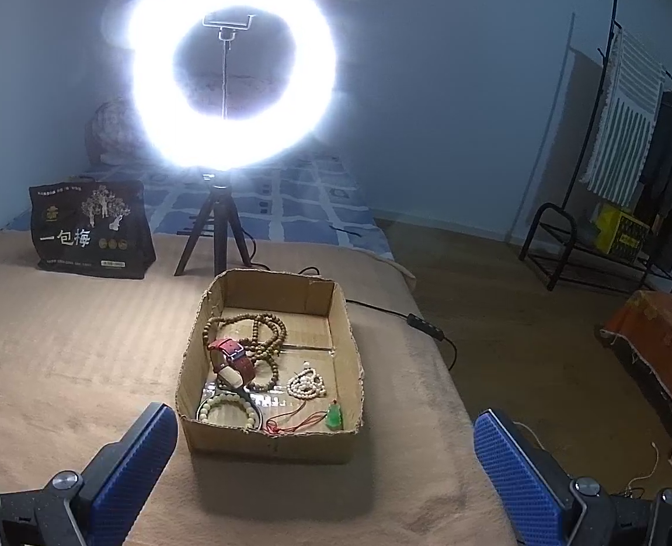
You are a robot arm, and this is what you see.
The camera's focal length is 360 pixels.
Is the distance from the camera to the tripod at (220, 225) greater than the distance to the red-strapped watch at (232, 354)? Yes or no? yes
Depth estimate for the black snack bag at (89, 232), please. (in centimeters) 50.2 cm
Now find how far the shallow cardboard box at (273, 442) is from pixel (474, 40). (in centimeters) 199.4 cm
